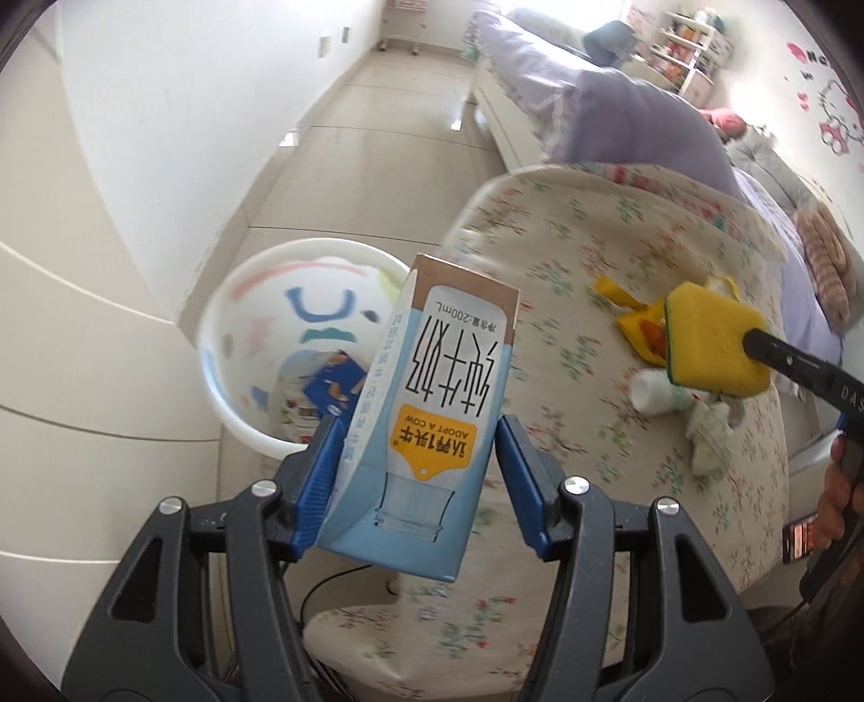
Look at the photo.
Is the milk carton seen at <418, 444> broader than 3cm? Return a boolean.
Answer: True
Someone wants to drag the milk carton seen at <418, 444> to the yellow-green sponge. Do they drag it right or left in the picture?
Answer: Right.
